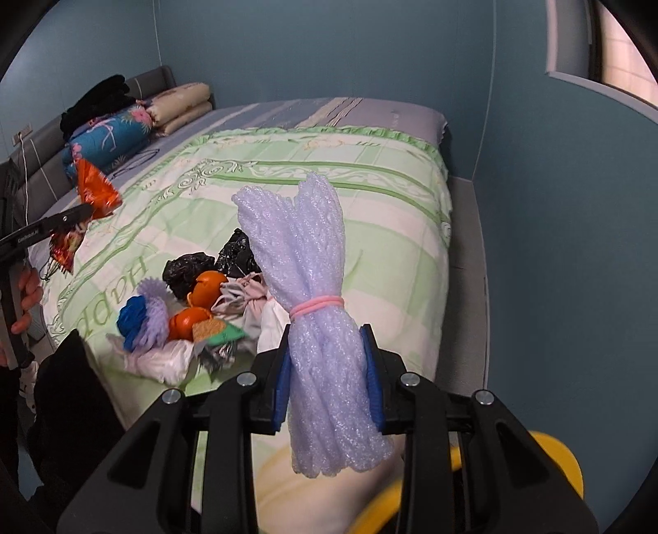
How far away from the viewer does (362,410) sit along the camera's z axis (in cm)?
8.2

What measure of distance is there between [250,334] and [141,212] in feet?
1.83

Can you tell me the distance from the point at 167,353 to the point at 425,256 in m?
0.38

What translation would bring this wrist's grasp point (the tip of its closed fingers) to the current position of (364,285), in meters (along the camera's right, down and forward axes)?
(0.044, -0.014, 0.178)

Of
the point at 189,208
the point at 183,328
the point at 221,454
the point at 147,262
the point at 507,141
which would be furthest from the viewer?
the point at 507,141

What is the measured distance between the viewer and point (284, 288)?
0.357 ft

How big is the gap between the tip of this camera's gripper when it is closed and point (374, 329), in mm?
154

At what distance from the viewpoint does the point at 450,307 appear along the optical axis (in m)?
0.86

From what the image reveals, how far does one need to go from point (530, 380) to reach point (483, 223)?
0.91m

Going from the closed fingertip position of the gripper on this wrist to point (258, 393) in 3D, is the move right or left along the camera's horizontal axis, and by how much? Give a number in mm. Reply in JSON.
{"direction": "left", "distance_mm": 24}

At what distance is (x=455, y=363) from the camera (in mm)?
720

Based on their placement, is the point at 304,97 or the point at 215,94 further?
the point at 215,94

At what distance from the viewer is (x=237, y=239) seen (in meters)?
0.37

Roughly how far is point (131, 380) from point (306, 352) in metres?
0.30

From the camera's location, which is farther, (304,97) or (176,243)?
(304,97)

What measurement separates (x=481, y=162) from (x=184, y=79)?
2513 millimetres

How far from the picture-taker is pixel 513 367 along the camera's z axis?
511 mm

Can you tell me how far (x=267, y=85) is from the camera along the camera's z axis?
1.47 meters

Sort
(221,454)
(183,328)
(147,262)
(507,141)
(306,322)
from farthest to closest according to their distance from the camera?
(507,141), (147,262), (183,328), (306,322), (221,454)

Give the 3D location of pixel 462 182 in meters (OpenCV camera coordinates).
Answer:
(0.898, -0.564, 1.451)

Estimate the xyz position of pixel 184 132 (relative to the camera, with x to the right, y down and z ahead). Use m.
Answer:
(-0.927, -0.862, 1.260)

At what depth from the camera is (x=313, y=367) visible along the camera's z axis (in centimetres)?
9.1

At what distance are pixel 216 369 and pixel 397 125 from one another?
40.02 inches

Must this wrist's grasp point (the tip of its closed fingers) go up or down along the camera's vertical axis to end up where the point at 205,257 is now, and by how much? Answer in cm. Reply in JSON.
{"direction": "up", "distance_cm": 5.1}

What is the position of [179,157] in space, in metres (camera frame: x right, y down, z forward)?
(-0.554, -0.407, 0.761)

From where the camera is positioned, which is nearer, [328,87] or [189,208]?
[189,208]

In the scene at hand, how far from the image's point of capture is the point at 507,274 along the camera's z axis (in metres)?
0.72
